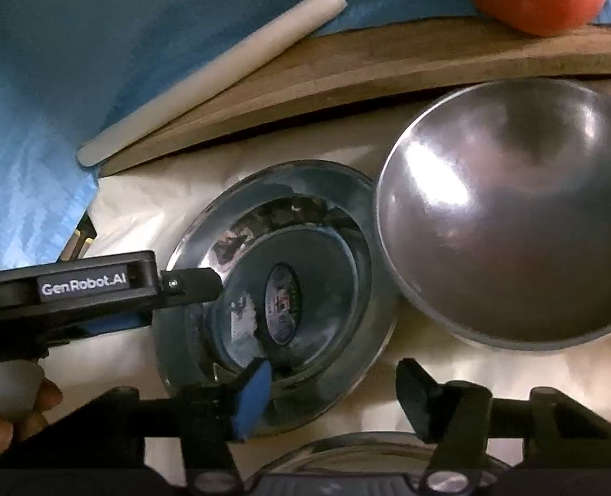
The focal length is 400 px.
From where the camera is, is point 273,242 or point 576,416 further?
point 273,242

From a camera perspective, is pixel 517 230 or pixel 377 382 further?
pixel 377 382

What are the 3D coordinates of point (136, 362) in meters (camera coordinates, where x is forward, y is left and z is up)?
(0.262, 0.124, -0.081)

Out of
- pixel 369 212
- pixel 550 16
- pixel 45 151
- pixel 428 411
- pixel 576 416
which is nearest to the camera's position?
pixel 576 416

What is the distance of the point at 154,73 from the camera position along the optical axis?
264mm

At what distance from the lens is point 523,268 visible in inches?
5.54

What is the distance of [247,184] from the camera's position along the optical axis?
25.1 cm

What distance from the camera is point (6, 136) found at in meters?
0.240

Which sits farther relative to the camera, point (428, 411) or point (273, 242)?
point (273, 242)

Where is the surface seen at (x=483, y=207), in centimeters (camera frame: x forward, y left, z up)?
(16.1, -7.7, 1.9)

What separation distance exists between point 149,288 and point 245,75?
152 millimetres

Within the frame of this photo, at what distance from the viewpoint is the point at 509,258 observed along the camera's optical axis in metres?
0.148

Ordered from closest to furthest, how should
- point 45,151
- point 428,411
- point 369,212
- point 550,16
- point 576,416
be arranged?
point 576,416 < point 428,411 < point 550,16 < point 369,212 < point 45,151

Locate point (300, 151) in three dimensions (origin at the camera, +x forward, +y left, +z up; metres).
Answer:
(0.272, 0.004, 0.067)

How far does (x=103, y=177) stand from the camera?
317 mm

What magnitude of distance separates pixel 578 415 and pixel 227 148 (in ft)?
0.963

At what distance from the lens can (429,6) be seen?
7.15 inches

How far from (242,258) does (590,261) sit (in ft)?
0.633

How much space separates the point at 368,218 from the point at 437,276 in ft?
0.208

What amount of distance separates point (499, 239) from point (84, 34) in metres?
0.295

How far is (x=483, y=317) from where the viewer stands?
128 millimetres

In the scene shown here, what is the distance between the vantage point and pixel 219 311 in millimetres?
236

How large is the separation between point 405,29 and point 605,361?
0.629ft
